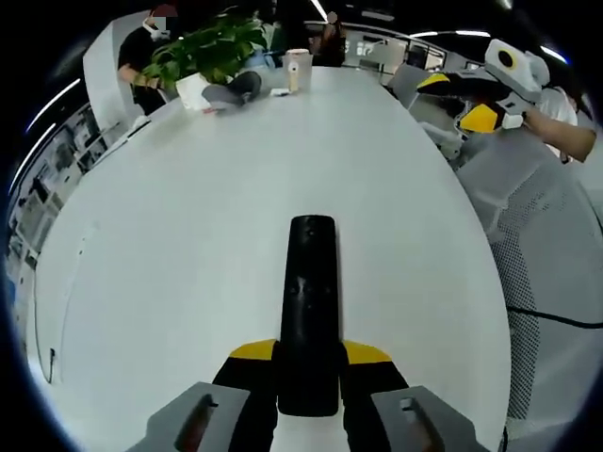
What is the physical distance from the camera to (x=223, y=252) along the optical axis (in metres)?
0.164

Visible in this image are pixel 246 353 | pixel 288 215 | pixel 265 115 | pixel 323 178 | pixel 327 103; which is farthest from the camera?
pixel 327 103

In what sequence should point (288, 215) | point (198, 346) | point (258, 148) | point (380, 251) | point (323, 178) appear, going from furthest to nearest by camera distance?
point (258, 148) → point (323, 178) → point (288, 215) → point (380, 251) → point (198, 346)

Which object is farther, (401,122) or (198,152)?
(401,122)

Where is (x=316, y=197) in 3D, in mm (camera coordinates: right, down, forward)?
(3, -48, 202)

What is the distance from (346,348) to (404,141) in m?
0.336

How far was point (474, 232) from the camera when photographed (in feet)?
0.598

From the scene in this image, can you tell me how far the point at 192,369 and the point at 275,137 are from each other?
0.314m

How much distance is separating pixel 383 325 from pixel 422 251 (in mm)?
80

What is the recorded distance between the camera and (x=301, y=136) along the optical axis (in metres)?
0.281

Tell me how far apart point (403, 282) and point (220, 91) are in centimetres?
49.1

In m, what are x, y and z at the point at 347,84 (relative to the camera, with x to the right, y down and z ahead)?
(0.125, -0.592, 0.559)

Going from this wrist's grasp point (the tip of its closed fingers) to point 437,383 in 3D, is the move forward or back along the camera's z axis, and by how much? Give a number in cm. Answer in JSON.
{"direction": "back", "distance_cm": 2.3}

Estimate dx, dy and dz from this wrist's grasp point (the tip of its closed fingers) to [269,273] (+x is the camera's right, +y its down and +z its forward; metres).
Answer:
(-0.032, -0.027, 0.030)

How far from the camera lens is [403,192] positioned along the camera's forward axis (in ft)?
0.693

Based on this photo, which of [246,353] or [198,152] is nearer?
[246,353]

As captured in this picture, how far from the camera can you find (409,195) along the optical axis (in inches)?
8.24

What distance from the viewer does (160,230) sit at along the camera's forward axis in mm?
178

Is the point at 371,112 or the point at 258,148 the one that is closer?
the point at 258,148

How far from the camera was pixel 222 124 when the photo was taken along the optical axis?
0.327 m

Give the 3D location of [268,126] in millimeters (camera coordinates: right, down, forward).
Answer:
(-81, -209, 306)

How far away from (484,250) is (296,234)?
0.697 ft

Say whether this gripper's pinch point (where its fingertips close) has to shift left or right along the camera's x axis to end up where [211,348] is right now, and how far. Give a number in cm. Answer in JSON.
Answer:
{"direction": "left", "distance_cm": 7.2}

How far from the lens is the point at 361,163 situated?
240 mm

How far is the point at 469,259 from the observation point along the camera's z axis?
162mm

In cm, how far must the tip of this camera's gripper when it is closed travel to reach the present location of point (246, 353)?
5.0
